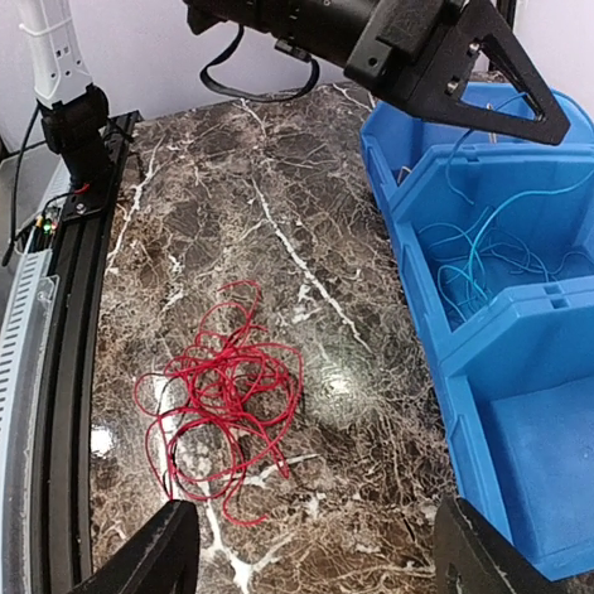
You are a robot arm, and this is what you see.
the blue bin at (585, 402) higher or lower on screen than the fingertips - Higher.
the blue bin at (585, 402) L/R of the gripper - Right.
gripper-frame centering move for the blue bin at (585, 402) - Right 9 inches / down 4 inches.
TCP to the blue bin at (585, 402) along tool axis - 7 inches.
